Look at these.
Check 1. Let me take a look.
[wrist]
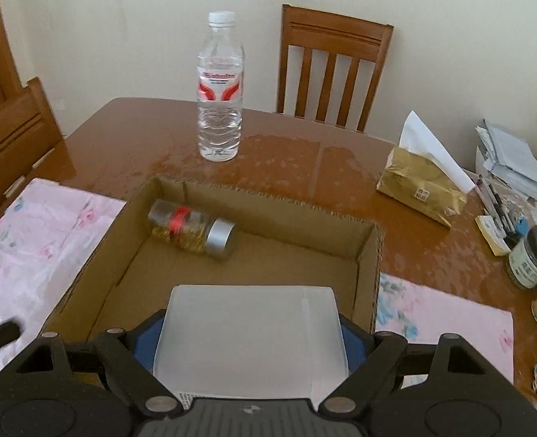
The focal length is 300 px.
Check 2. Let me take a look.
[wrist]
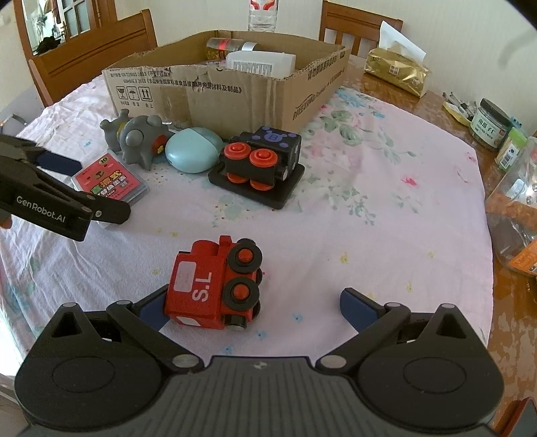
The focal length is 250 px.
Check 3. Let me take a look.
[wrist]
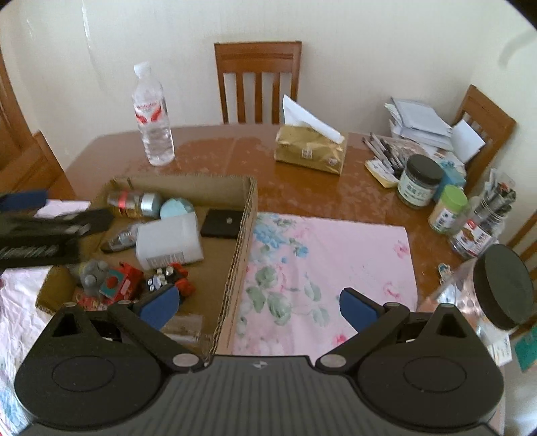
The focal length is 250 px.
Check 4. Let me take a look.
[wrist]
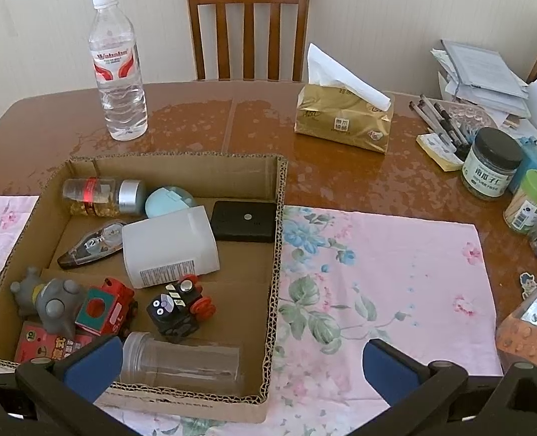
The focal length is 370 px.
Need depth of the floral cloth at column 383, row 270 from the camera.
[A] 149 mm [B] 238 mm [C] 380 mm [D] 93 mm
C
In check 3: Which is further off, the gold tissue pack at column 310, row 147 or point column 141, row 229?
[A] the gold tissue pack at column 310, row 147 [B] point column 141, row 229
A
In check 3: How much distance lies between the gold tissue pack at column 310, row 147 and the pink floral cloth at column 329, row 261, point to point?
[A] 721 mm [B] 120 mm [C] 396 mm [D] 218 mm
D
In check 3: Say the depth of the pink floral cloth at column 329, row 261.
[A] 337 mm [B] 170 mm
A
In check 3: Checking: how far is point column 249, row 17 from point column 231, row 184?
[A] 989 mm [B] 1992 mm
A
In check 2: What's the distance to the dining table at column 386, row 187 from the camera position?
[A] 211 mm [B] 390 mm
A
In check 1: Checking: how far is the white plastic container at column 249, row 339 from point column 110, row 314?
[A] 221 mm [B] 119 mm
A
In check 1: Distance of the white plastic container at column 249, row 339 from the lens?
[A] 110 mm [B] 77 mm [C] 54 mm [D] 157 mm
A
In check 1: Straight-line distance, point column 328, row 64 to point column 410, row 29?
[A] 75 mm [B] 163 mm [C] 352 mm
C
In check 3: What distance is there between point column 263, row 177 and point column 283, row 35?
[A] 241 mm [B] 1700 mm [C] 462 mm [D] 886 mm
D
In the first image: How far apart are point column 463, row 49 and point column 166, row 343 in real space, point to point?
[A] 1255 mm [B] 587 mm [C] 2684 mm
A
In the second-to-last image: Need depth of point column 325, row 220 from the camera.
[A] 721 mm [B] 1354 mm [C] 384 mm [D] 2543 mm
C
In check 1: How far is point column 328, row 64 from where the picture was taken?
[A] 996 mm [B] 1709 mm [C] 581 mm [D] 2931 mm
A
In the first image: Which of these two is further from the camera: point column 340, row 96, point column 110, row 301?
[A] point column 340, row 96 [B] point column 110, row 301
A
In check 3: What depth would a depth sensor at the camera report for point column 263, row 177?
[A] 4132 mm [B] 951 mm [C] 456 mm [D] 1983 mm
C
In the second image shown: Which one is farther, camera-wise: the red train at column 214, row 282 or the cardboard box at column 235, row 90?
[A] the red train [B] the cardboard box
B
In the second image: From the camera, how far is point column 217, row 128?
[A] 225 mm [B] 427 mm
A
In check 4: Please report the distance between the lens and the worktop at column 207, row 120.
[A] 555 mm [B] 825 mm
A
